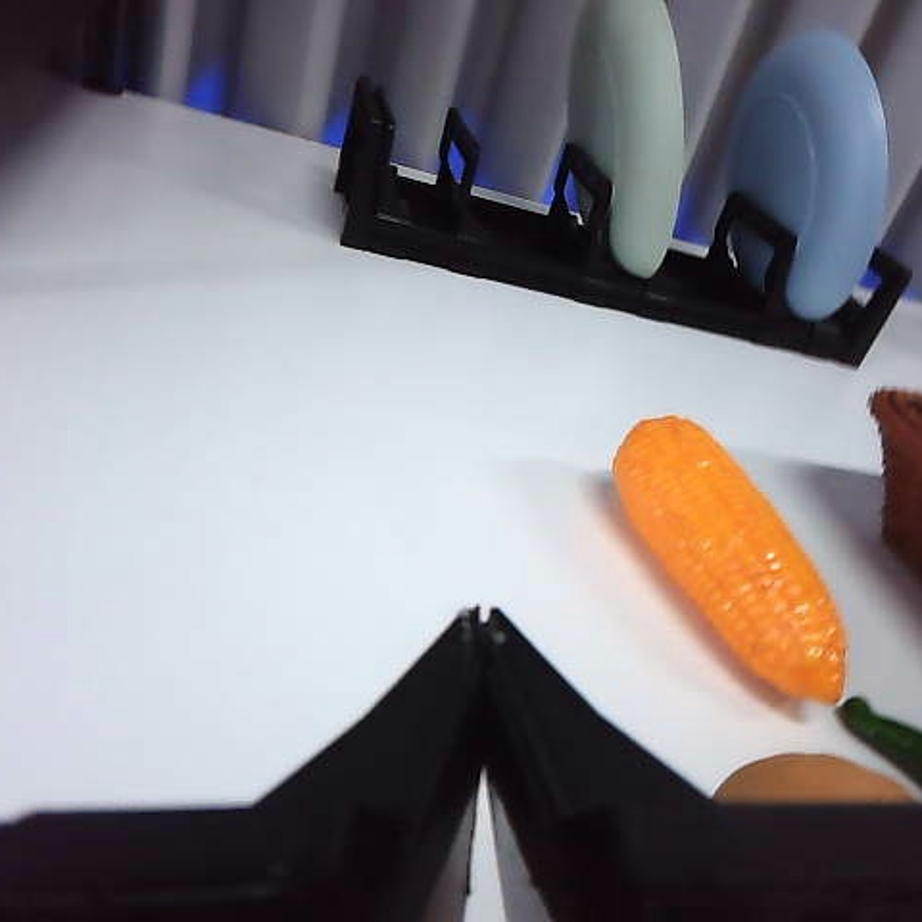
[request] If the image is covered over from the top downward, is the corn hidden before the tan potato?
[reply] yes
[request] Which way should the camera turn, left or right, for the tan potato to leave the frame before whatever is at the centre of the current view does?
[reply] left
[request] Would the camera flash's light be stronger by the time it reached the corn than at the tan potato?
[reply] no
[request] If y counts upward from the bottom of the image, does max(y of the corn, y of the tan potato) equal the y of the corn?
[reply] yes
